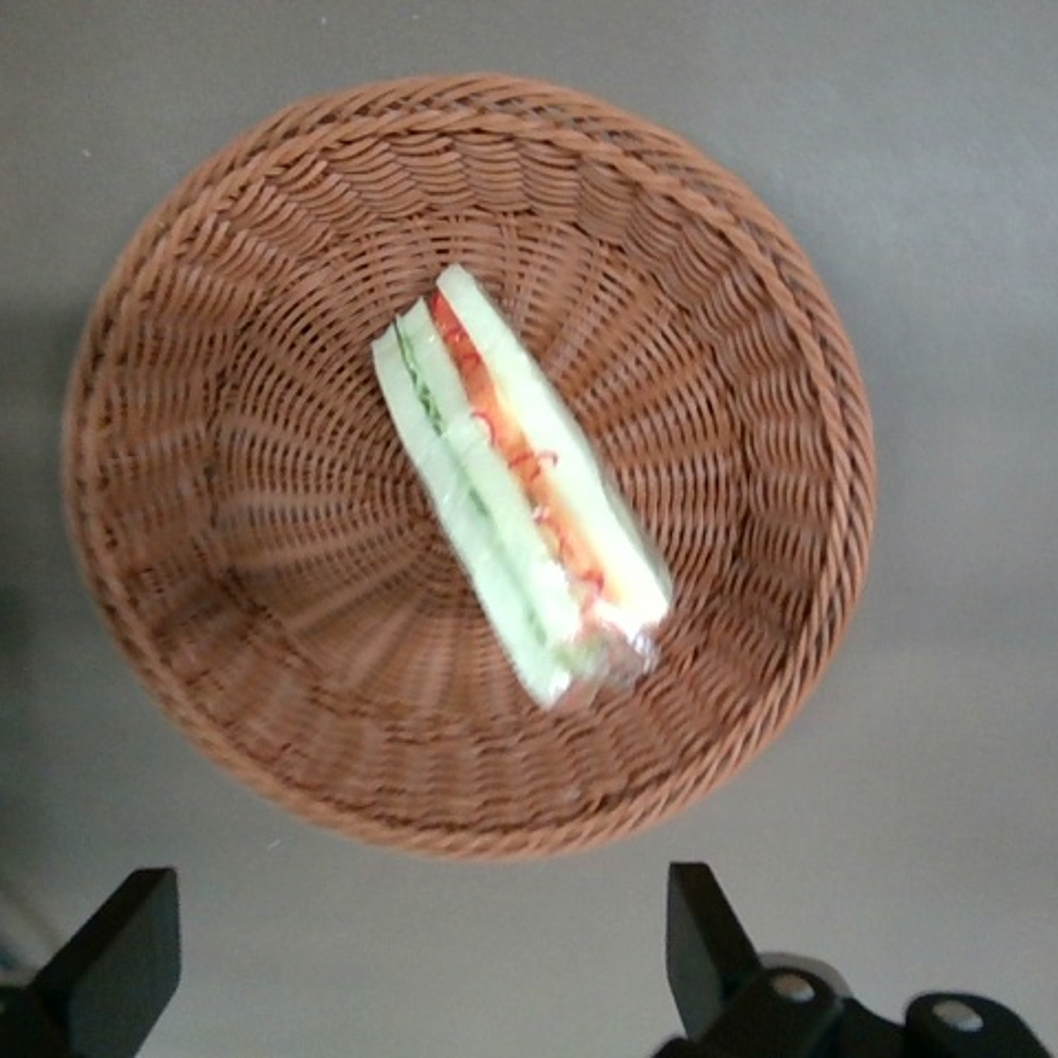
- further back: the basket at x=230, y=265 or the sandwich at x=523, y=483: The basket
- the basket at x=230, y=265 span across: 28.6 cm
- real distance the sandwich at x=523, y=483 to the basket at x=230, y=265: 13.7 cm
